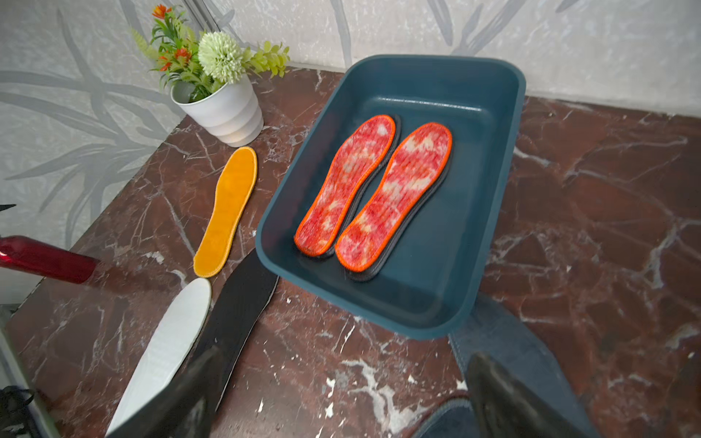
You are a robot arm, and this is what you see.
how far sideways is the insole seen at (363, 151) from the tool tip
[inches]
From here, 1.2 inches right.
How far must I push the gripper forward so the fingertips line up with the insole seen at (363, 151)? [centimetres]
32.3 centimetres in the pointing direction.
